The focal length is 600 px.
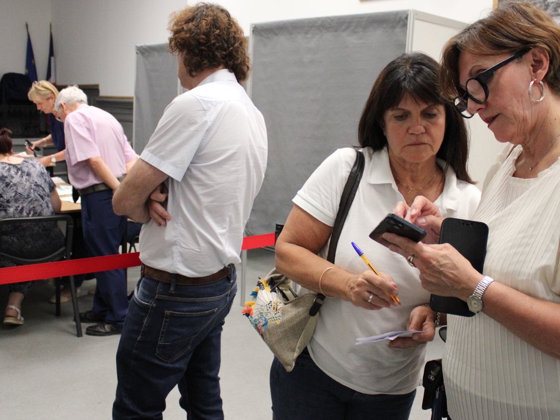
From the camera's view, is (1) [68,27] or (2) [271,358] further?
(1) [68,27]

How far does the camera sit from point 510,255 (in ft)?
3.69

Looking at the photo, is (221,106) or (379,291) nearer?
(379,291)

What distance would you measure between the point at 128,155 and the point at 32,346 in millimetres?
1585

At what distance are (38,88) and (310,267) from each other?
170 inches

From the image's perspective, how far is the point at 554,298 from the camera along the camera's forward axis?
108 centimetres

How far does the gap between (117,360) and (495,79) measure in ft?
4.53

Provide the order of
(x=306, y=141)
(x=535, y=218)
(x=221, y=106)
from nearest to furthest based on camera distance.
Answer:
(x=535, y=218) → (x=221, y=106) → (x=306, y=141)

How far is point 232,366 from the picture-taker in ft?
11.3

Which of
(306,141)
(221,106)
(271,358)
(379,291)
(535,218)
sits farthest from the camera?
(306,141)

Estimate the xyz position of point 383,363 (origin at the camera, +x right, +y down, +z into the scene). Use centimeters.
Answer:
(25, 37, 144)

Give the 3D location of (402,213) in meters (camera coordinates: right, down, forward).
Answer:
(0.28, 0.01, 1.38)

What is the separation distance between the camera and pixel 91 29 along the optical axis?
34.8 feet

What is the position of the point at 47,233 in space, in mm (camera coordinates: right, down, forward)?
(-1506, 149, 3880)

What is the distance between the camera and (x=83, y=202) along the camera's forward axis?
3.86 metres

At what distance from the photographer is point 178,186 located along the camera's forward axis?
6.00ft

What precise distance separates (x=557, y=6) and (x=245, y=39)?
3003mm

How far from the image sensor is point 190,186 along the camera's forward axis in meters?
1.83

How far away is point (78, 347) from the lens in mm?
3670

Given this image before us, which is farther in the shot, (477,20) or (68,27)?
(68,27)

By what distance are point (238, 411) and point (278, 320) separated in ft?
5.16

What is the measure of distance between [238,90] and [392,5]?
12.4ft

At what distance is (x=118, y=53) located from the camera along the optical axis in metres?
9.75
